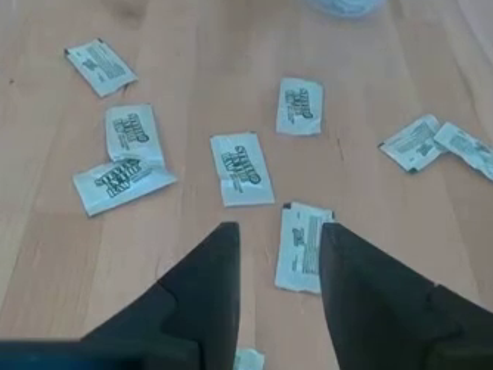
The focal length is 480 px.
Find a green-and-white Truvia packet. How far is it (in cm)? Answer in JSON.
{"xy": [300, 92], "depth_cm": 39.1}
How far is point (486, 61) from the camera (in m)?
0.44
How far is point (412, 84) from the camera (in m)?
0.41
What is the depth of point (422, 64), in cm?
42.9
